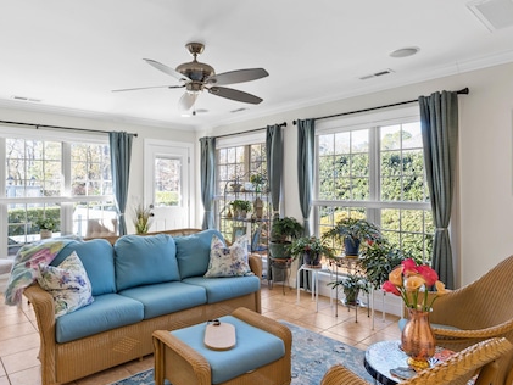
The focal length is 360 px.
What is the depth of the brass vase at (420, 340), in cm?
173.5
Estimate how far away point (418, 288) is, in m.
1.747
